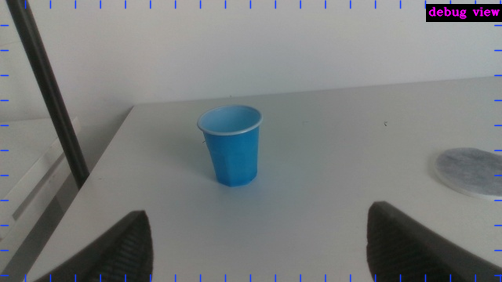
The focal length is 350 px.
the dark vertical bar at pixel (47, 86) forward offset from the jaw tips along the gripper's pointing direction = 30.7 centimetres.
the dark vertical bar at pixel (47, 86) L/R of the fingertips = Left.
